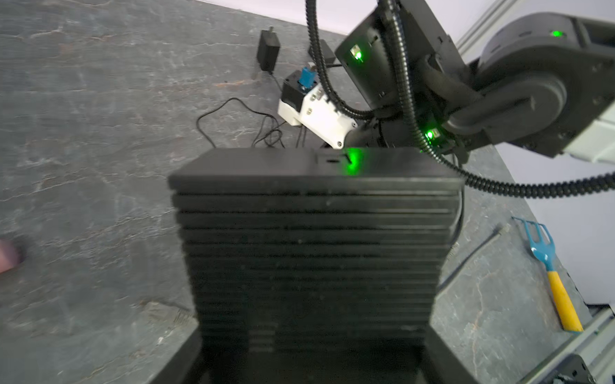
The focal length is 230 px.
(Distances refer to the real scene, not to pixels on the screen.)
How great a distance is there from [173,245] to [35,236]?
11.9cm

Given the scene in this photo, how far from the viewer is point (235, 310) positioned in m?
0.062

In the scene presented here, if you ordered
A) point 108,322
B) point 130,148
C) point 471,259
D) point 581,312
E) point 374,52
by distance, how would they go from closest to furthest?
point 374,52
point 108,322
point 130,148
point 471,259
point 581,312

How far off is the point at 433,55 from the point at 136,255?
1.060 ft

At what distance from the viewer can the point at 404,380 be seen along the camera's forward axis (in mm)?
64

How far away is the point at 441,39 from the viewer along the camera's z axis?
173mm

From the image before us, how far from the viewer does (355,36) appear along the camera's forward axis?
175 millimetres

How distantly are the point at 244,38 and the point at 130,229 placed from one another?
0.364 m

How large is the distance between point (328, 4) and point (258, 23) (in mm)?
173

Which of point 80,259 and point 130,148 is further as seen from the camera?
point 130,148

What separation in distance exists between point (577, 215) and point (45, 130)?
99.2 centimetres

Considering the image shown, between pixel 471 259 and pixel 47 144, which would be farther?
pixel 471 259

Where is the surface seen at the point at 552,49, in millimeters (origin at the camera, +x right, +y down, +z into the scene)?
(135, -74, 128)

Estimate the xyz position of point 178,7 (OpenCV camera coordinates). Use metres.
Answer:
(-0.228, -0.304, 0.403)

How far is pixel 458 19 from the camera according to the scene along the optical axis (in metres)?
0.659

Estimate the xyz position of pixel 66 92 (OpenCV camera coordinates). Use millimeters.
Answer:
(-296, -115, 285)

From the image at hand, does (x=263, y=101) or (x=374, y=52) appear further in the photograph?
(x=263, y=101)

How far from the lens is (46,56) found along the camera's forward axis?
0.291 meters

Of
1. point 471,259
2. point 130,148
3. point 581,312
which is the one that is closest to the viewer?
point 130,148

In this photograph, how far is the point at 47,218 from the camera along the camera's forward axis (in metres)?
0.235

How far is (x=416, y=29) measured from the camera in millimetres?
161

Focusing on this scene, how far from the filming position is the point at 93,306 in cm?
22.4

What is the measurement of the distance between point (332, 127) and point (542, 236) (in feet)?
1.852
